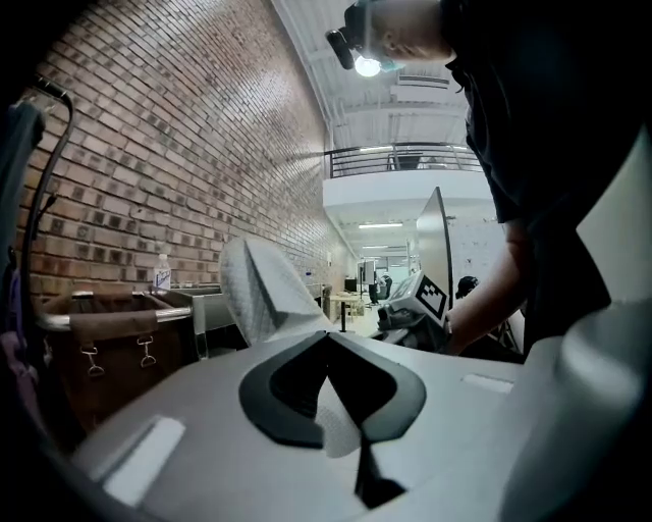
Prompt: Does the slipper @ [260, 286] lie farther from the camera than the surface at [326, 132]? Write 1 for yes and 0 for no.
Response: 0

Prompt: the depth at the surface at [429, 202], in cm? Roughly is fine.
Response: 128

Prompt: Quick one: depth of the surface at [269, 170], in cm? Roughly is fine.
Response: 124

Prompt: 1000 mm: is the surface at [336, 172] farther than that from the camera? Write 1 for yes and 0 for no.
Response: 1

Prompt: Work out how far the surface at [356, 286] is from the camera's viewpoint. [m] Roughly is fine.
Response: 4.88

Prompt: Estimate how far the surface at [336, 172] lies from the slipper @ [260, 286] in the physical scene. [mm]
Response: 3551

